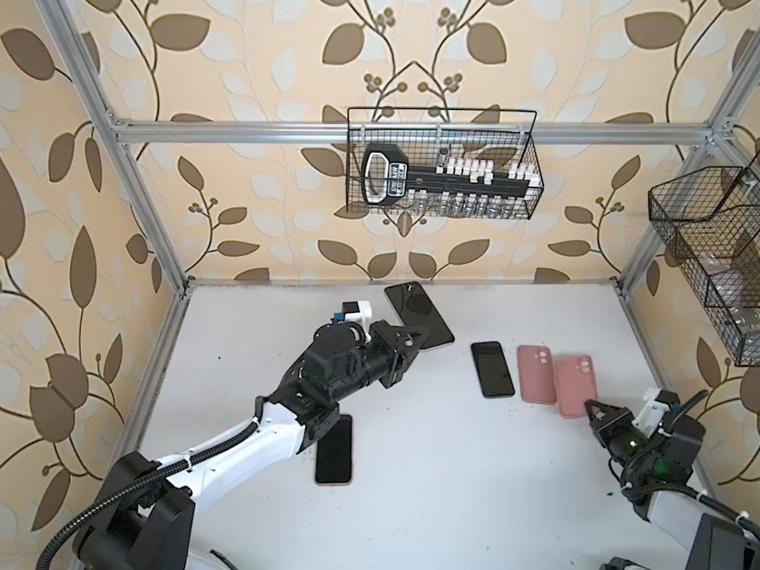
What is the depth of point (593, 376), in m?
0.93
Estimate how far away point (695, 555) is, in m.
0.47
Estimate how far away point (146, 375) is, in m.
1.11
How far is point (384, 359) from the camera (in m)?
0.69
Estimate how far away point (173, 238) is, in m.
1.17
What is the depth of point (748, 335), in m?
0.64
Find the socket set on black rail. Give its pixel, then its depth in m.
(388, 175), 0.845 m
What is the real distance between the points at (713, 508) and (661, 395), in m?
0.29
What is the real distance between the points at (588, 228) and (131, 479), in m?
1.08
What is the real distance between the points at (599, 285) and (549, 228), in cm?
22.7
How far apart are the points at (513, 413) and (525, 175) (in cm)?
47.6
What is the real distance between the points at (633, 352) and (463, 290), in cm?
42.0
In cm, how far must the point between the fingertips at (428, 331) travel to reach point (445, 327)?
3.3
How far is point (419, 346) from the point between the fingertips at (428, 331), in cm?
4.7
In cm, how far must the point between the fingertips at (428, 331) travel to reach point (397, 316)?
5.9
